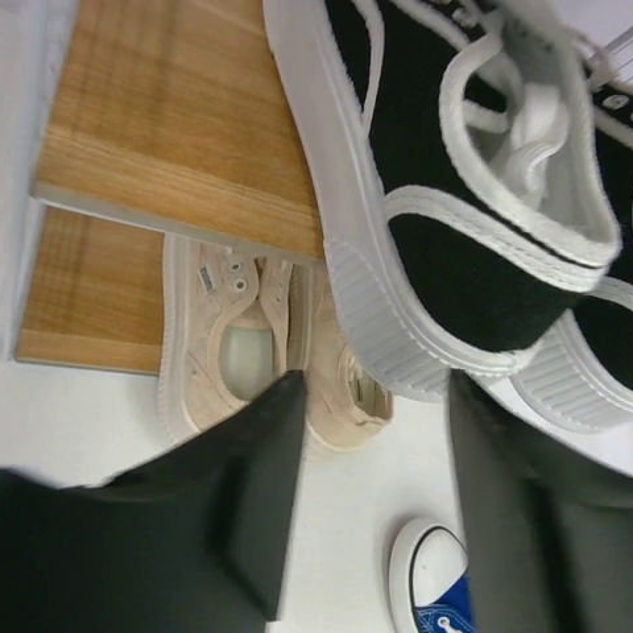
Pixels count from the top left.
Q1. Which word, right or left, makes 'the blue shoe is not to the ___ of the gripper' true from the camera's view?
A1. Left

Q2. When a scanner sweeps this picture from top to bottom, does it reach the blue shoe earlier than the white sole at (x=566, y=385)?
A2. No

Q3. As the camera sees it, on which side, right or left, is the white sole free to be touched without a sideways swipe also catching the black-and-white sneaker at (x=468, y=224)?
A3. Right

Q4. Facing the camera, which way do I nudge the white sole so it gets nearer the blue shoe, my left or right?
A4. Right

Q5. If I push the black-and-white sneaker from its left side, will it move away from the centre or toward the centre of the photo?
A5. Away from the centre

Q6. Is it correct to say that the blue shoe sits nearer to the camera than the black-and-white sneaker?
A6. No

